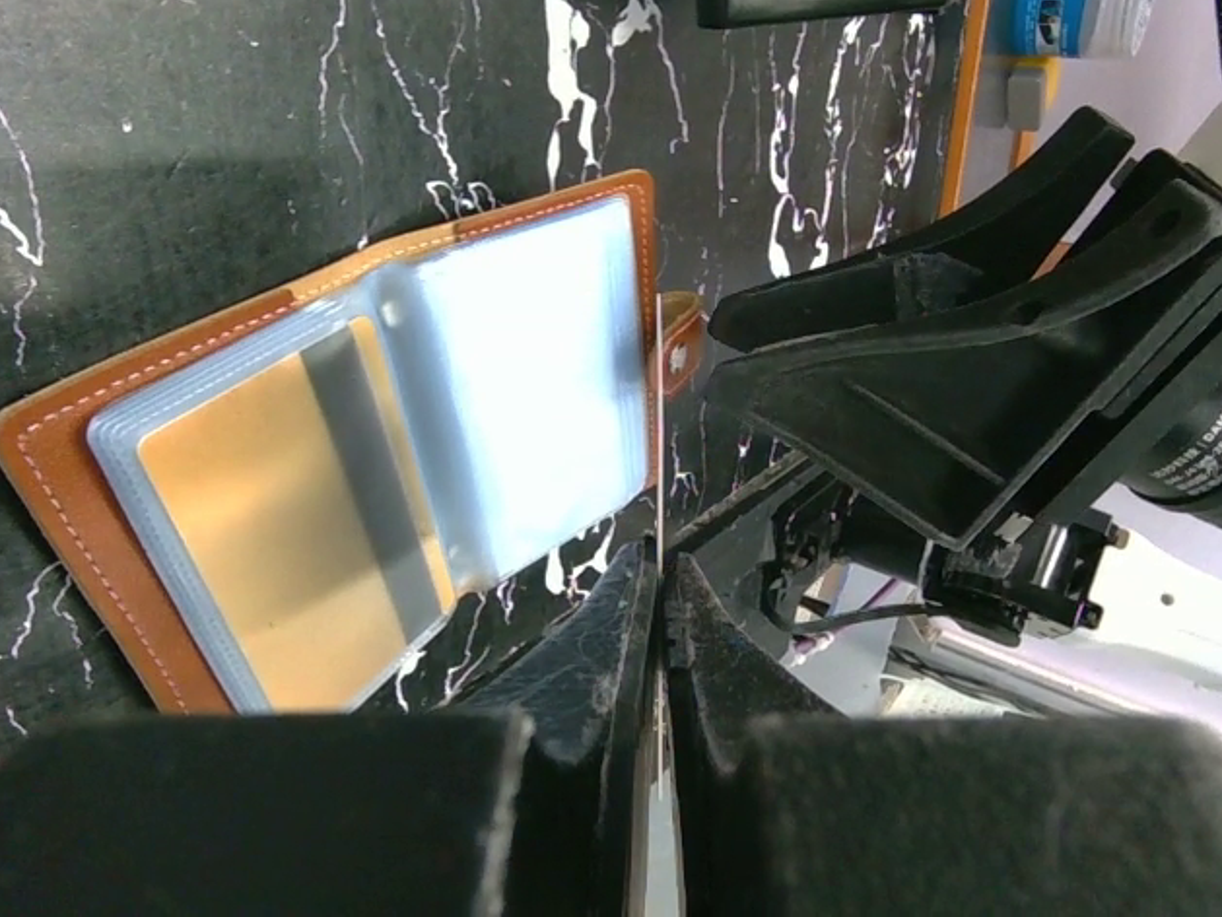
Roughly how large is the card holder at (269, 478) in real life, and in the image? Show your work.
True span ≈ 16.8 cm
Edge pixels: (86, 594), (700, 330)
Span in the image = √((700 - 86)² + (594 - 330)²) = 668 px
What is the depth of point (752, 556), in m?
0.442
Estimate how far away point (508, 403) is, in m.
0.215
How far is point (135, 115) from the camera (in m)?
0.138
